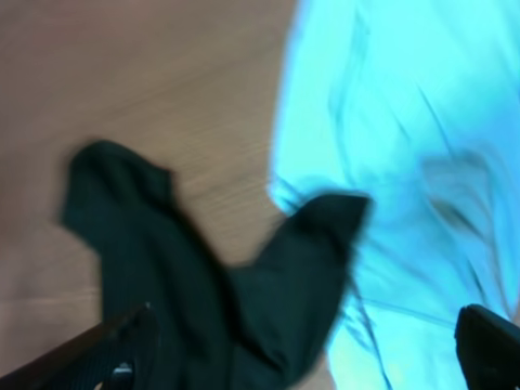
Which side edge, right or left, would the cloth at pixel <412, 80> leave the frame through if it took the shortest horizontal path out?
Right.
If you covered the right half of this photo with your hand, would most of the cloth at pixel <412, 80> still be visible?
No.
